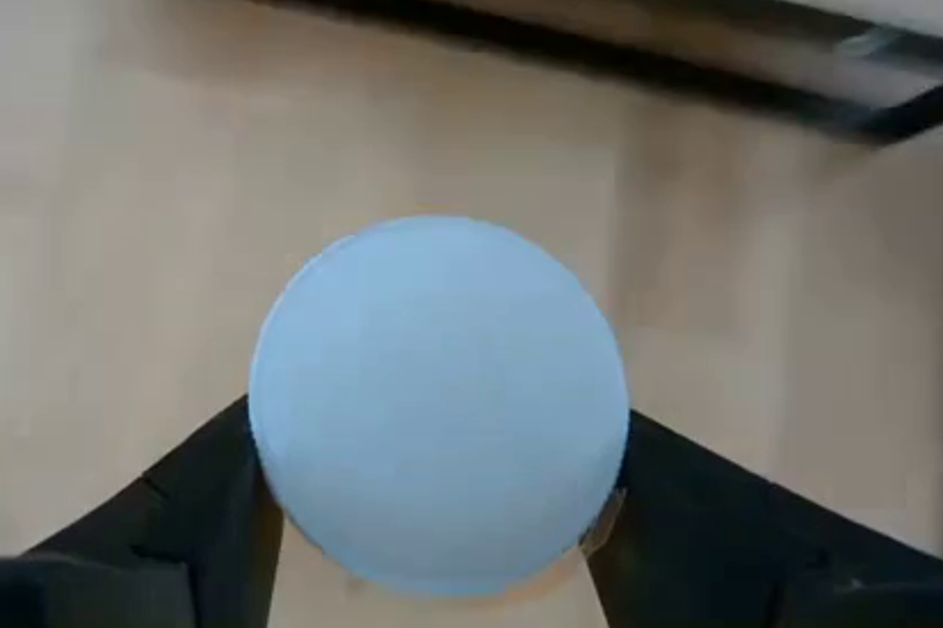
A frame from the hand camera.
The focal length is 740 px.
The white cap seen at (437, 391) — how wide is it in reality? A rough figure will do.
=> 4 centimeters
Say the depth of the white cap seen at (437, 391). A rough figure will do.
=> 9 centimeters
